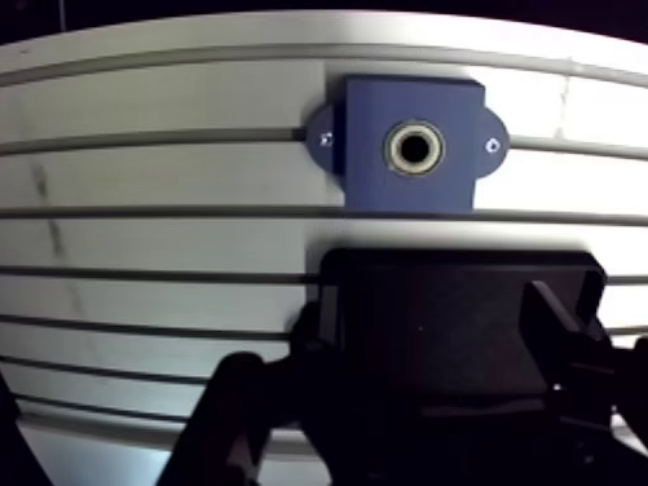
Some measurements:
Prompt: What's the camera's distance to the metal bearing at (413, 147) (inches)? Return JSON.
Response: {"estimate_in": 10.5}

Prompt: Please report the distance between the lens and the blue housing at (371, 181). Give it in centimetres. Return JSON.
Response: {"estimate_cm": 27.5}

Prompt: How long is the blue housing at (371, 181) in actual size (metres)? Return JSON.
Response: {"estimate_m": 0.120}

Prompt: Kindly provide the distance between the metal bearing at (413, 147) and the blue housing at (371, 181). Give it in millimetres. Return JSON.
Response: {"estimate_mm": 30}

